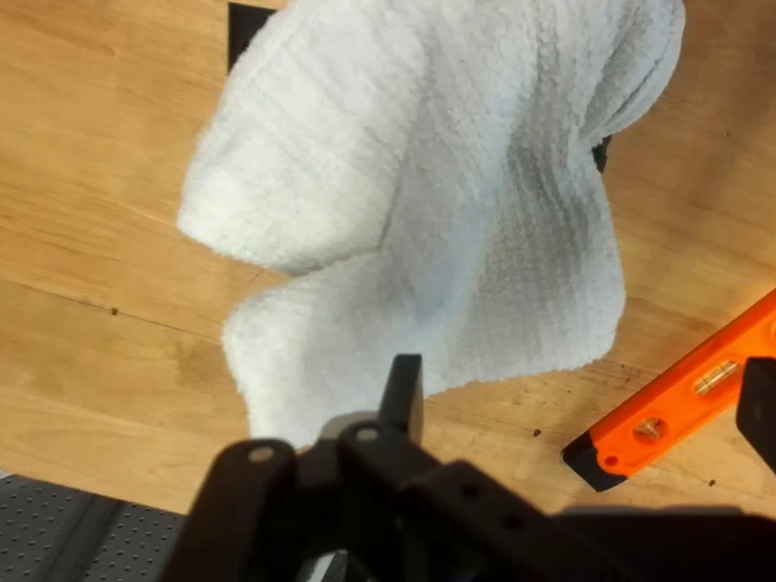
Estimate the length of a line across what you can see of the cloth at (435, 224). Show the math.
True span ≈ 14.3 cm
Endpoints: (177, 224), (611, 224)
Apparent span = 611 - 177 = 434 px
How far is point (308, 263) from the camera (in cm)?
20.5
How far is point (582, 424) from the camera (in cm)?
41.4
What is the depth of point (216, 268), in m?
0.363
